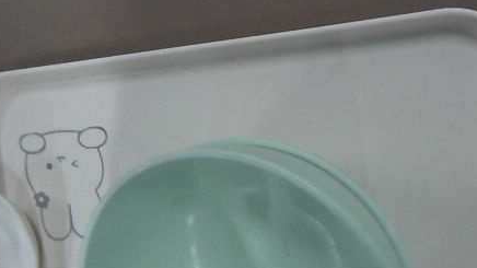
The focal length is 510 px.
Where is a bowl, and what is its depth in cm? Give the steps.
Pixel: (234, 251)
Endpoints: (82, 251), (402, 251)
Size in pixels = 402 - 82 = 320 px
Actual size ≈ 14.3 cm
Depth = focal length * actual size / size in pixels = 510 * 14.3 / 320 = 22.8 cm
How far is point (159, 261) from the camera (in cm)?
23.1
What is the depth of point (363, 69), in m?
0.241
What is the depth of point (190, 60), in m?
0.263
